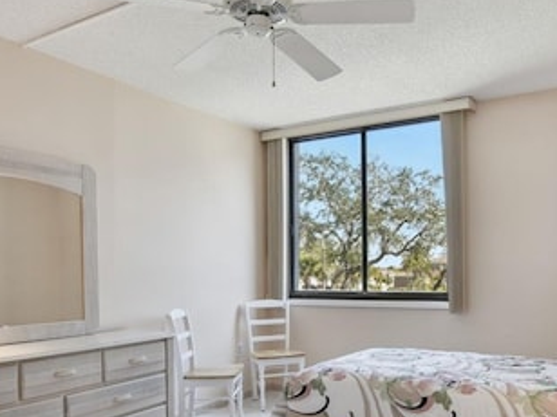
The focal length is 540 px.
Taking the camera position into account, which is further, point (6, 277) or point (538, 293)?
point (538, 293)

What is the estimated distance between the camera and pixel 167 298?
4051mm

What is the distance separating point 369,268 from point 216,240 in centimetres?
132

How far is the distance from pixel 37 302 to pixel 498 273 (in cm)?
311

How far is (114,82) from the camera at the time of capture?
12.6 feet

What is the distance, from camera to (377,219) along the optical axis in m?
4.58

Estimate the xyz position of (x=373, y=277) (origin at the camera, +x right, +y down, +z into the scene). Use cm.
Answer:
(82, 60, 452)

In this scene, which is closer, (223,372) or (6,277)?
(6,277)

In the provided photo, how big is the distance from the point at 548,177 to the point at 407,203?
3.66 ft

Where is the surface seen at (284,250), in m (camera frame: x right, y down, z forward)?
(0.07, 0.40, 4.93)

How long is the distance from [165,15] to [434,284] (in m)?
2.74

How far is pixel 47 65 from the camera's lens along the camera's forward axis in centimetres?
345

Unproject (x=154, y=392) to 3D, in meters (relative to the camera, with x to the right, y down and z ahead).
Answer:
(-0.75, 1.14, 3.25)

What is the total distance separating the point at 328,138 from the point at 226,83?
1.37 m

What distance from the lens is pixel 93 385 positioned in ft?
9.57

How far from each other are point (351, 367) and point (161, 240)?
1981 mm

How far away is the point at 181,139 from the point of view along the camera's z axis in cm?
431

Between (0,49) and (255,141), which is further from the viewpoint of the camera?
(255,141)

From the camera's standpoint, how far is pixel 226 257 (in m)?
4.63

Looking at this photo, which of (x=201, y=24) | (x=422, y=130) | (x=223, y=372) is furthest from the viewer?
(x=422, y=130)

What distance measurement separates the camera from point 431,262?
168 inches

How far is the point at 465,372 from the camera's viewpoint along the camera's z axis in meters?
2.50

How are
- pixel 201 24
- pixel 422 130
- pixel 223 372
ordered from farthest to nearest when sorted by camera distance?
pixel 422 130 → pixel 223 372 → pixel 201 24
